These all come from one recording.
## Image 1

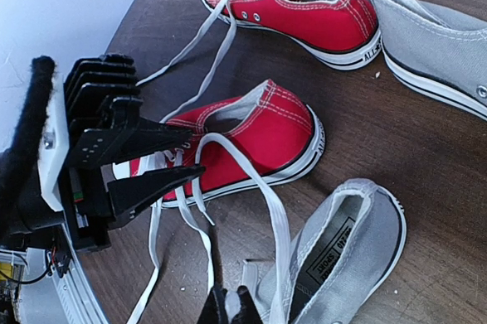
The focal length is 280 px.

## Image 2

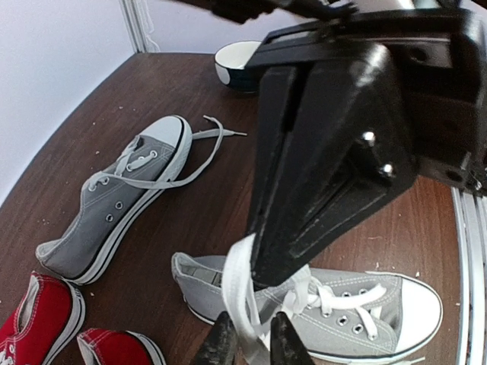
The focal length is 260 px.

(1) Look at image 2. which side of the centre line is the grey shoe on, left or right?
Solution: left
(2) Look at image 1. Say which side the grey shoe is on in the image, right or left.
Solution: right
